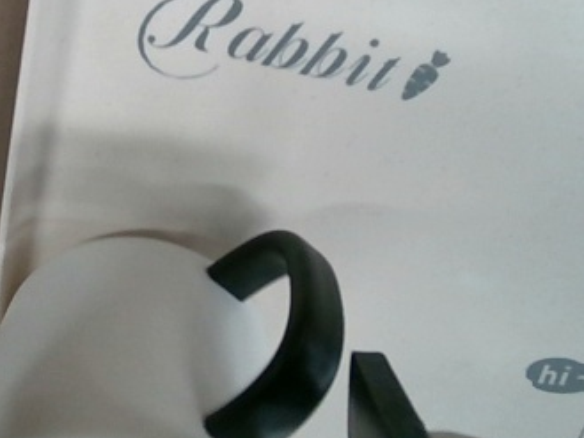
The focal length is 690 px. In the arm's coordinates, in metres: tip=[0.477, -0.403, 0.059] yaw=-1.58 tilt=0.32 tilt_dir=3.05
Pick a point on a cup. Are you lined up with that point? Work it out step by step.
Cup: at (130, 382)
Going straight down, the gripper lands at: (154, 391)
Offset right in the picture ≈ -0.005 m
Offset up in the picture ≈ 0.005 m
Picture right, in the arm's axes = (cos(yaw), sin(yaw)) = (cos(-1.58), sin(-1.58)) = (-0.009, -1.000)
Picture up, in the arm's axes = (-sin(yaw), cos(yaw)) = (1.000, -0.009)
Move = offset right · picture right + offset up · picture up = -0.005 · (-0.009, -1.000) + 0.005 · (1.000, -0.009) = (0.005, 0.005) m
Goal = tip + move = (0.477, -0.403) + (0.005, 0.005) = (0.482, -0.398) m
Length of the move = √(0.005² + 0.005²) = 0.007 m
Lined up (within 0.02 m)? 0.007 < 0.02, so yes
